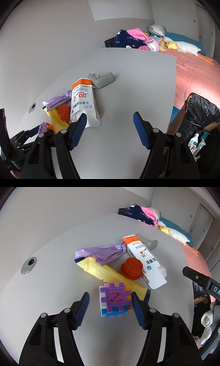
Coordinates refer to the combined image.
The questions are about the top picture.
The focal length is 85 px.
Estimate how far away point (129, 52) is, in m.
0.392
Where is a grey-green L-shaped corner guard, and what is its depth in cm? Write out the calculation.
Position in the image: (103, 80)
Edges: (91, 81), (114, 79)
Apparent size = √((114 − 91)² + (81 − 79)²) = 23 px
Real size ≈ 6.7 cm
Depth = focal length × real size ÷ apparent size = 85 × 6.7 ÷ 23 = 24.8 cm
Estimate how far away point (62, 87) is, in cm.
31.0
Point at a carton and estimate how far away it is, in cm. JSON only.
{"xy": [84, 102], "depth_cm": 18.2}
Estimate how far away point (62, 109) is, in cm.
18.3
